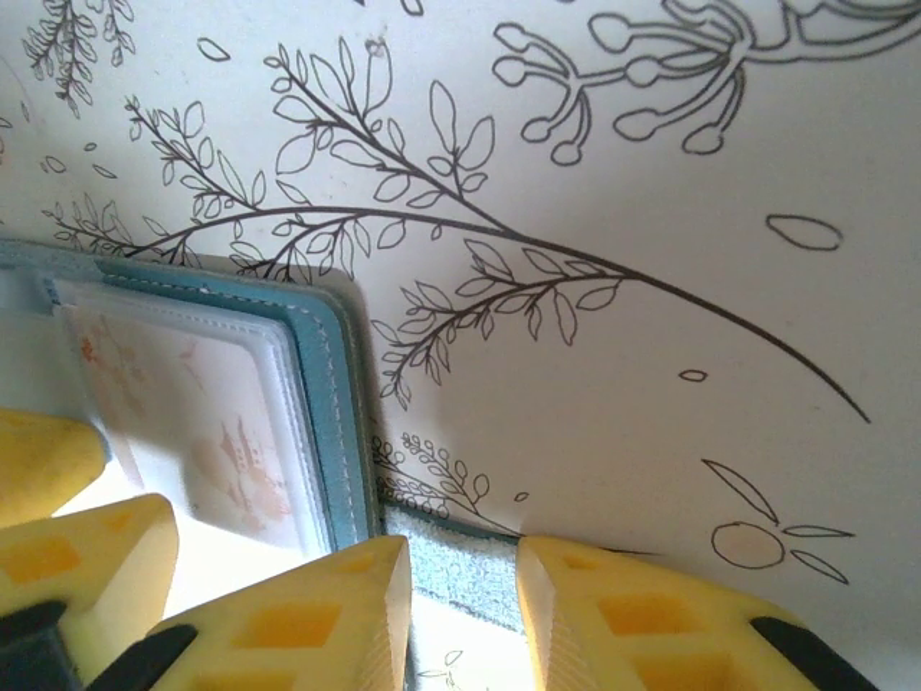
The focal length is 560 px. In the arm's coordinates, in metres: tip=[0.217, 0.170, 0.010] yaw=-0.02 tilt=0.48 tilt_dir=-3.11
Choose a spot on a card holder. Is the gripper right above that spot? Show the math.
Card holder: pixel (324, 375)
Where the gripper would land: (481, 544)
Error right in the picture ≈ -0.024 m
Error up in the picture ≈ 0.032 m
Picture right, in the arm's axes = (cos(yaw), sin(yaw)) = (cos(-0.02), sin(-0.02)) = (1.000, -0.020)
Picture up, in the arm's axes = (-sin(yaw), cos(yaw)) = (0.020, 1.000)
Move = error right × picture right + error up × picture up = -0.024 × (1.000, -0.020) + 0.032 × (0.020, 1.000) = (-0.023, 0.032) m
New position = tip + move = (0.217, 0.170) + (-0.023, 0.032) = (0.194, 0.202) m
Distance to move = √((-0.023)² + 0.032²) = 0.039 m
Lined up (within 0.02 m)? 0.039 ≥ 0.02, so no
